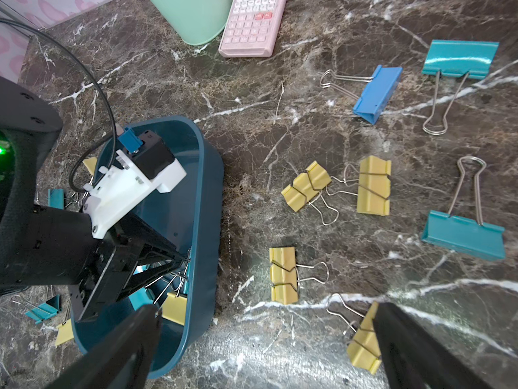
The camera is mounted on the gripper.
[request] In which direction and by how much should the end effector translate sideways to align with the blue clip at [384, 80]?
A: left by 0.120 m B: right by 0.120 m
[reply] B
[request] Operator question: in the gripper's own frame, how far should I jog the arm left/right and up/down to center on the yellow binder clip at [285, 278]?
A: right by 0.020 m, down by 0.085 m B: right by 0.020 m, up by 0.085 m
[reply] A
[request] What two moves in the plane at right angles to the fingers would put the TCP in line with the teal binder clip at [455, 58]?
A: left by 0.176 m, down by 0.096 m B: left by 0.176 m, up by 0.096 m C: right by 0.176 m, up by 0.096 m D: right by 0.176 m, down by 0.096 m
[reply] C
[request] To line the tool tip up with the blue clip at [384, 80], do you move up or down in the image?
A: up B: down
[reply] A
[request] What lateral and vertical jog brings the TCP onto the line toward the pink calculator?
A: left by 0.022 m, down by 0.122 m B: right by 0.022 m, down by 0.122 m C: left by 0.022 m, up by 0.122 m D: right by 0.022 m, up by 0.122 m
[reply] C
